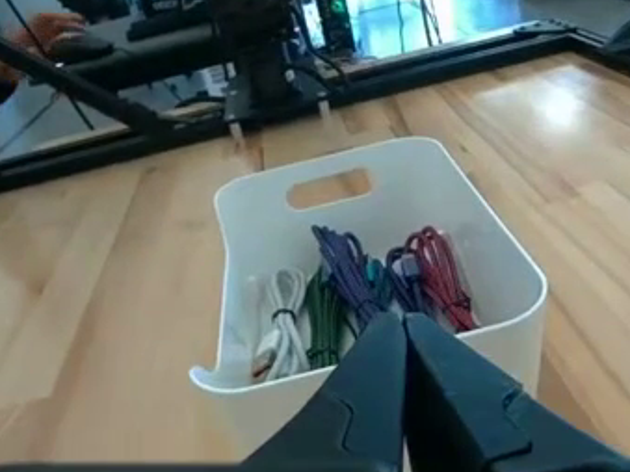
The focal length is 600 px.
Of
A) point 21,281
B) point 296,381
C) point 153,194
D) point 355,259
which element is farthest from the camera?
point 153,194

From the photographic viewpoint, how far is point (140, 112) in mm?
745

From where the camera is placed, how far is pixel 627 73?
0.603 metres

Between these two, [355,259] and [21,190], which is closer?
[355,259]

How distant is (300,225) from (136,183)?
0.335 meters

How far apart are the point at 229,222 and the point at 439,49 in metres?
0.527

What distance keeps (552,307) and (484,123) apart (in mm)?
295

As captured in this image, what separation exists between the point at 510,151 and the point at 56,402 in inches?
15.58

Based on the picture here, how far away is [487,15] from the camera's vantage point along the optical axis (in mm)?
3821

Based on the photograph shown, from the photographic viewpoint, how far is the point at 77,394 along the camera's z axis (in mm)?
365

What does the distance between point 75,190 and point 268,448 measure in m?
0.687

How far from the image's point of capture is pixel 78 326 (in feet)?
1.419

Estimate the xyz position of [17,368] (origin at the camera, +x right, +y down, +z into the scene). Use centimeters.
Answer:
(-19.3, 8.7, 40.4)

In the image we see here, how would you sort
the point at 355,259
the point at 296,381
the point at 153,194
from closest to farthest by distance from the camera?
1. the point at 296,381
2. the point at 355,259
3. the point at 153,194

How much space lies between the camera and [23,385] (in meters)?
0.387

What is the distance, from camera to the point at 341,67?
79.2 cm

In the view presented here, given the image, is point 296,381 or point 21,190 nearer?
point 296,381

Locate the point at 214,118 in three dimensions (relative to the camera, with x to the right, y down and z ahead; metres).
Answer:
(-0.119, -0.142, 0.733)

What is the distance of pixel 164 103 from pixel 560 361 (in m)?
0.917

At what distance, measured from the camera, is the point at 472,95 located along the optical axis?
25.99 inches

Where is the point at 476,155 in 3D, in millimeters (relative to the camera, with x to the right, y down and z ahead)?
(143, -71, 523)

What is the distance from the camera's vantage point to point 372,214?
0.387 metres

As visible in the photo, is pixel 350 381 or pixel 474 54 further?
pixel 474 54
